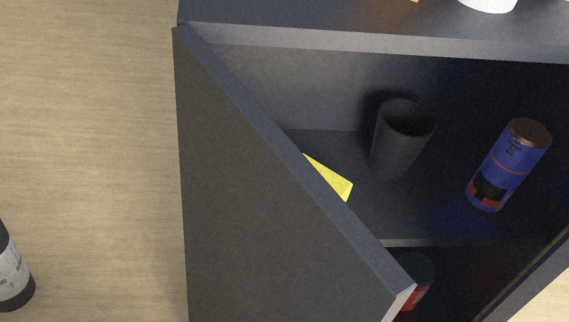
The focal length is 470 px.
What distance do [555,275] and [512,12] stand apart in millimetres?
228

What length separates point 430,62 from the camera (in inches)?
24.94

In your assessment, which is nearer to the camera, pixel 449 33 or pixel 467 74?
pixel 449 33

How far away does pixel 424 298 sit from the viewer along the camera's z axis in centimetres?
86.6

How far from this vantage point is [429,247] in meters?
0.946

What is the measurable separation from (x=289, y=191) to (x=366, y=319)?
0.079 metres

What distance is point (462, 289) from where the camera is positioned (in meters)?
0.846

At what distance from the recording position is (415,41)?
370 mm

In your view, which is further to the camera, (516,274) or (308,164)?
(516,274)

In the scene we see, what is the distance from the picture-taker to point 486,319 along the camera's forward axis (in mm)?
450

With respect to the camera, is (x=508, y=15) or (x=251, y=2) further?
(x=508, y=15)

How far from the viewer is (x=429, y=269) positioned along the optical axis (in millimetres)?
790

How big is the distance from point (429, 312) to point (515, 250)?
0.221 m

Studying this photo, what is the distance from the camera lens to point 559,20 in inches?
16.34

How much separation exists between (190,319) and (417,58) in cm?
49.1

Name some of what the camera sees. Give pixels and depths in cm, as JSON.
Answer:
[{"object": "can", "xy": [508, 164], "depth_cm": 57.2}]

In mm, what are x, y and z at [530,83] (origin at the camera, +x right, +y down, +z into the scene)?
(357, -113, 676)

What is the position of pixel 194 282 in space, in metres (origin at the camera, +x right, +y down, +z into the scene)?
(-0.108, 0.147, 0.564)
